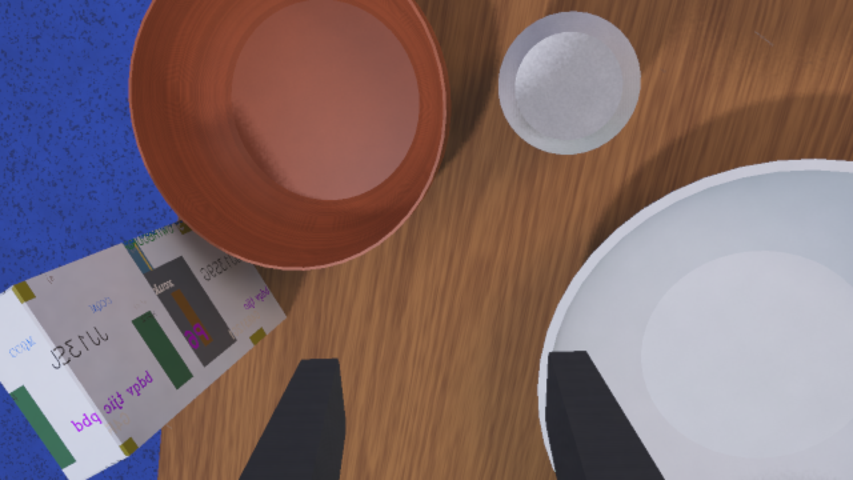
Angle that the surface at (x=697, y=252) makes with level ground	33 degrees
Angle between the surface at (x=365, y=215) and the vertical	36 degrees
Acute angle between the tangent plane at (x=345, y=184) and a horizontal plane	0 degrees
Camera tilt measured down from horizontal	73 degrees
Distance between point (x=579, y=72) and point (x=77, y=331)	6.9 inches
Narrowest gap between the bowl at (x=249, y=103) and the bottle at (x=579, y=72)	0.8 inches
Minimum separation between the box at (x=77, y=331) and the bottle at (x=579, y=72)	5.8 inches
